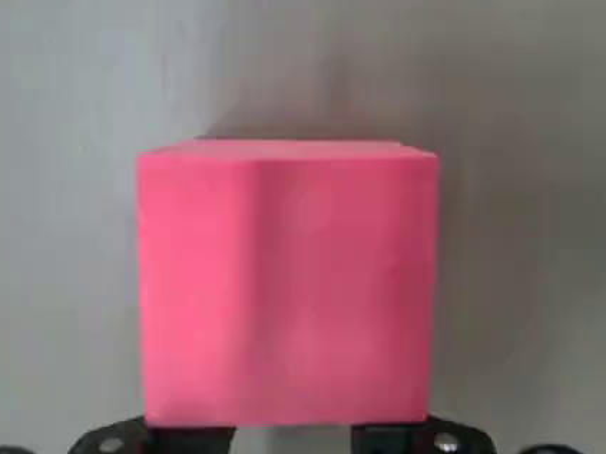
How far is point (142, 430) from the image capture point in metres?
0.11

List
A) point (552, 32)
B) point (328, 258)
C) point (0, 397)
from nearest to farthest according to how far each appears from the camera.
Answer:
1. point (328, 258)
2. point (552, 32)
3. point (0, 397)

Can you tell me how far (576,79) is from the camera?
0.17m

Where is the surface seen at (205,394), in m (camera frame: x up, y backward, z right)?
(-0.032, -0.109, -0.019)

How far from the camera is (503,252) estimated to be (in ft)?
0.58

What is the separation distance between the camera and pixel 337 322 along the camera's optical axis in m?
0.11

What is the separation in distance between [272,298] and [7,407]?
0.423 feet

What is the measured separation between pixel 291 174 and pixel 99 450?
60 millimetres

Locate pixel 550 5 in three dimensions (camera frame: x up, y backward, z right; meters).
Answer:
(0.069, -0.163, 0.076)

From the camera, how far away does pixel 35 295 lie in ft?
0.59

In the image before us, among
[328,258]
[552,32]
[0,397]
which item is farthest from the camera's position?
[0,397]

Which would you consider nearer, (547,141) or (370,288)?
(370,288)

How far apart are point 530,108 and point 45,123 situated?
0.15 m

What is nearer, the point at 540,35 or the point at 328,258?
the point at 328,258

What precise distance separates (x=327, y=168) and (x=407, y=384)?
45 millimetres

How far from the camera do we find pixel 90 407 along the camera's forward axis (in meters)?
0.19

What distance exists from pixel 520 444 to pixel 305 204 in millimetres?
140

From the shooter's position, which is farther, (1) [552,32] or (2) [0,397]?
(2) [0,397]

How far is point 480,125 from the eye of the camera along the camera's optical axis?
17.0 centimetres

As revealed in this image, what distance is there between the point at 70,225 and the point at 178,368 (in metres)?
0.09

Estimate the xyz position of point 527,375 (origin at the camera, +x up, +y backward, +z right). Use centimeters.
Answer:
(-5.1, -18.6, 7.6)

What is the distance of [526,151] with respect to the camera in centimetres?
17.1

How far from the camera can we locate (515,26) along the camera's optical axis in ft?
0.54
